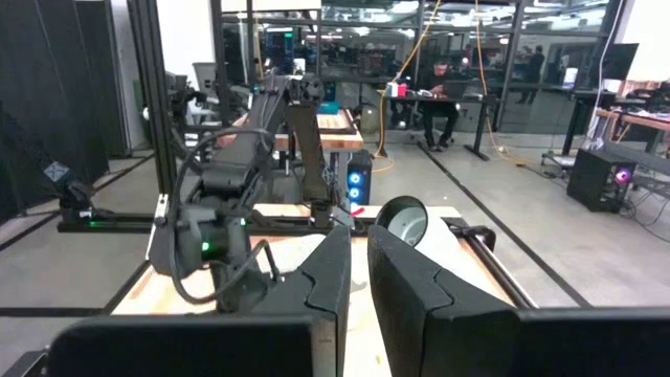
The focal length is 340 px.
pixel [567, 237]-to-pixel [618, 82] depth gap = 2.6 ft
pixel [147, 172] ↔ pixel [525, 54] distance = 14.0 ft
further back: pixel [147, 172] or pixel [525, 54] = Pixel [525, 54]
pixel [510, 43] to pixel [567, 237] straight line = 8.2 ft
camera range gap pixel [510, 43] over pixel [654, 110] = 2.9 ft
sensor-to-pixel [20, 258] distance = 6.3 ft
